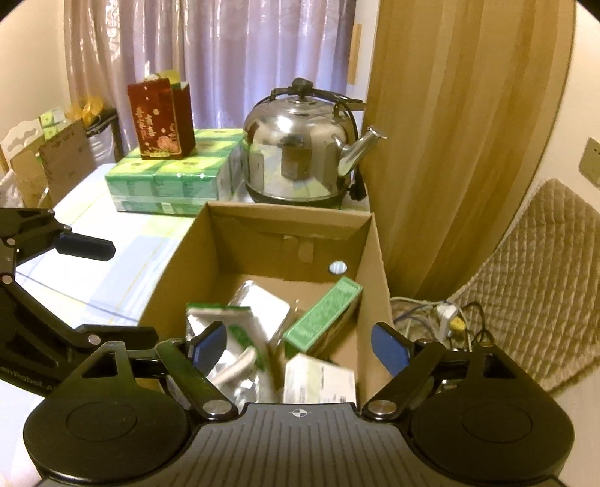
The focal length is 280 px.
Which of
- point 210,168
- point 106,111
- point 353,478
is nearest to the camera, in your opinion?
point 353,478

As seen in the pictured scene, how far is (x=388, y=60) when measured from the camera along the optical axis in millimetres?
442

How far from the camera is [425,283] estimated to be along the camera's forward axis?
2.841 ft

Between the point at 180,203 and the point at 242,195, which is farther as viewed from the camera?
the point at 242,195

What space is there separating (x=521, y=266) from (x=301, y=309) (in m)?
0.548

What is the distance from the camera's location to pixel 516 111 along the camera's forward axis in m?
0.439

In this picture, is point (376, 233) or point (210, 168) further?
point (210, 168)

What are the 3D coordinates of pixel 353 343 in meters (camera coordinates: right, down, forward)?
(0.071, 0.109, 0.346)

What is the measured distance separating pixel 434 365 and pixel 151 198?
0.553 meters

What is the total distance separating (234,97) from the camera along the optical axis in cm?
129.2

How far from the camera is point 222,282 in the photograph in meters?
0.409

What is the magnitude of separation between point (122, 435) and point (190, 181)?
1.573 feet

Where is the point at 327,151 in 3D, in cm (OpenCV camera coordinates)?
(5.0, -19.0, 46.6)

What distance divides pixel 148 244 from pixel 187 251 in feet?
0.728

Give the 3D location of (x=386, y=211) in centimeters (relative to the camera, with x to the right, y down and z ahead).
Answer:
(22.9, -12.4, 69.9)

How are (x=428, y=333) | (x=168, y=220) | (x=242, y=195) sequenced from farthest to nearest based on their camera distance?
1. (x=428, y=333)
2. (x=242, y=195)
3. (x=168, y=220)

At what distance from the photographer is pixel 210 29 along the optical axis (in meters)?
1.001

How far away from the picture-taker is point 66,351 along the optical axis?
0.090 meters

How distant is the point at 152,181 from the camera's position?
463 millimetres

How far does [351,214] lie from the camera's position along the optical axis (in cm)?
32.9

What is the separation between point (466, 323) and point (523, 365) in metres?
0.256

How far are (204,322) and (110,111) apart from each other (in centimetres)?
172.4
